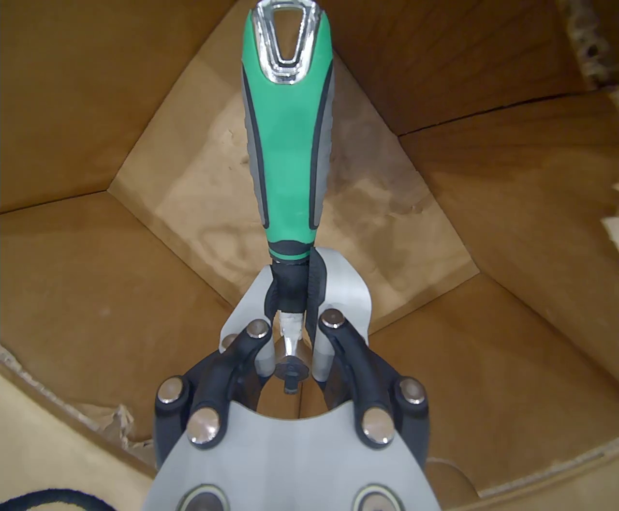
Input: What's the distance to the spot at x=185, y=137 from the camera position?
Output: 18.8 centimeters
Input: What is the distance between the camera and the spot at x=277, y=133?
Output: 7.3 centimeters
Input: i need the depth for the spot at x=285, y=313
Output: 12.5 centimeters
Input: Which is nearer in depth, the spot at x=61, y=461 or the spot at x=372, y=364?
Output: the spot at x=372, y=364
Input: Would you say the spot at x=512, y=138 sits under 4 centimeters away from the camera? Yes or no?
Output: no
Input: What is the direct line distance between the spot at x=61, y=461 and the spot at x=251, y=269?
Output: 17.3 centimeters
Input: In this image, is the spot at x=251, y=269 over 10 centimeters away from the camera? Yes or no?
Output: yes
